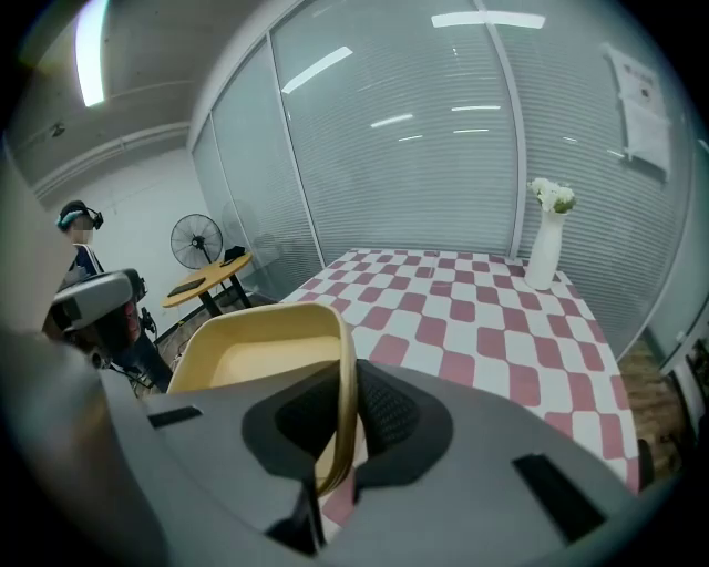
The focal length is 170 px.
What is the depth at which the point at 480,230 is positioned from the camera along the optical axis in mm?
593

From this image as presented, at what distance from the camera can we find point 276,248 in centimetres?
141.1

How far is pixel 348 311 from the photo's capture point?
0.48m

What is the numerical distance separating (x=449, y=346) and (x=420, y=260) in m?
0.42

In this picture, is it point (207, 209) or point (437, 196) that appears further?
point (207, 209)

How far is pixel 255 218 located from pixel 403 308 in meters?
1.52

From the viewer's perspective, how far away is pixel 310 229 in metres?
1.08

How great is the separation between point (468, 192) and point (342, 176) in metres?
0.59

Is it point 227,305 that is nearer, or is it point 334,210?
point 334,210

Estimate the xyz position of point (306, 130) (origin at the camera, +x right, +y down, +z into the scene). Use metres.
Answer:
(-0.272, -0.811, 0.714)

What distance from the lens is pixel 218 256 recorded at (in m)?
2.15

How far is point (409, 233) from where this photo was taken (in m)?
0.77

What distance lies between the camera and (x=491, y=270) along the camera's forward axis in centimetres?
50.0

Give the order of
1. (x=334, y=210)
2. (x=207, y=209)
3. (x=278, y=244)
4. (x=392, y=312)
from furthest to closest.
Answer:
(x=207, y=209) → (x=278, y=244) → (x=334, y=210) → (x=392, y=312)

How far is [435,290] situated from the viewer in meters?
0.48

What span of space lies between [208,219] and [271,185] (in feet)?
6.17

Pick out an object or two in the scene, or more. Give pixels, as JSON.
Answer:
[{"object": "fan", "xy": [189, 239]}]

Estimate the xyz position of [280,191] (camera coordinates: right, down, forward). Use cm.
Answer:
(-52.3, -60.8, 102.9)
